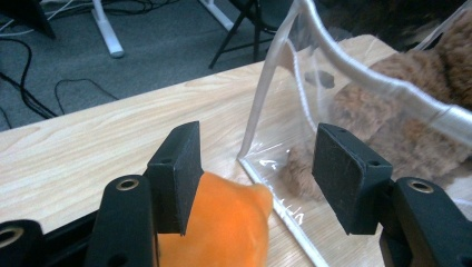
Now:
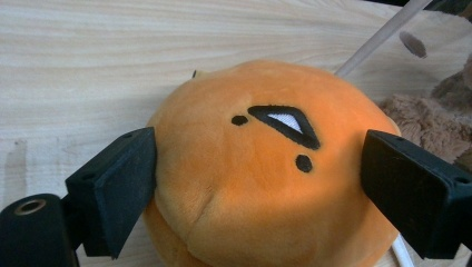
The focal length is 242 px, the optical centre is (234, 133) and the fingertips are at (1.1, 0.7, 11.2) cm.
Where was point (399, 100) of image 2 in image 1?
[295, 152]
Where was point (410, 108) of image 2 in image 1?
[302, 157]
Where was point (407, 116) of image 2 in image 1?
[301, 164]
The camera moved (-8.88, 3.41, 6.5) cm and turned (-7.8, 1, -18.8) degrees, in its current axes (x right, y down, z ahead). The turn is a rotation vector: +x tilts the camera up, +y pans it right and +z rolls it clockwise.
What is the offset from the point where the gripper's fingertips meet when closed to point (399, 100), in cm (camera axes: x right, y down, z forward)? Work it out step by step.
In image 1: (295, 152)
Lens distortion: small
With the camera's turn undone = (295, 152) rotated by (7.8, -1, 18.8) degrees = (286, 137)
Disparity in x = 286 - 399 = -113 px
Pixels from centre = 286 - 234 = 52 px
Depth = (focal length * move right - pixels from centre * move ahead) / disparity = (242 * (-8.88) - 52 * 6.5) / (-113) = (-2148.96 - 338) / (-113) = -2486.96 / (-113) = 22.0 cm
Right of the camera = (x - centre x) * depth / focal length = (399 - 234) * 22.0 / 242 = 15.0 cm
Down from the camera = (y - centre y) * depth / focal length = (100 - 133) * 22.0 / 242 = -3.0 cm
From the fingertips = (right, down, depth) - fingertips = (15.0, -3.0, 22.0) - (1.1, 0.7, 11.2) = (13.9, -3.7, 10.8) cm
Between the fingers? no
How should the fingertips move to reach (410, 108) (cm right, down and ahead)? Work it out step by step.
In image 1: (302, 157)
Lens distortion: small
With the camera's turn undone = (302, 157) rotated by (7.8, -1, 18.8) degrees = (291, 144)
Disparity in x = 291 - 410 = -119 px
Pixels from centre = 291 - 234 = 57 px
Depth = (focal length * move right - pixels from centre * move ahead) / disparity = (242 * (-8.88) - 57 * 6.5) / (-119) = (-2148.96 - 370.5) / (-119) = -2519.46 / (-119) = 21.2 cm
Right of the camera = (x - centre x) * depth / focal length = (410 - 234) * 21.2 / 242 = 15.4 cm
Down from the camera = (y - centre y) * depth / focal length = (108 - 133) * 21.2 / 242 = -2.2 cm
From the fingertips = (right, down, depth) - fingertips = (15.4, -2.2, 21.2) - (1.1, 0.7, 11.2) = (14.3, -2.9, 10.0) cm
Between the fingers? no
